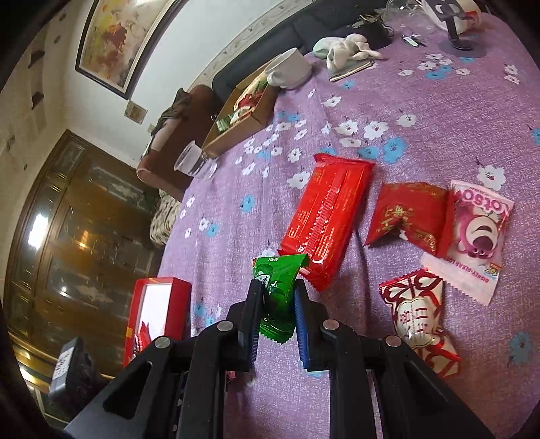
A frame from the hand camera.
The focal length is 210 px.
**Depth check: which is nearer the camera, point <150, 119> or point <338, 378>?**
It looks like point <338, 378> is nearer.

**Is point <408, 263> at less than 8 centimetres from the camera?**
No.

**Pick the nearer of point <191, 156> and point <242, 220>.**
Point <242, 220>, I think.

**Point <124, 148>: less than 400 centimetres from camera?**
Yes.

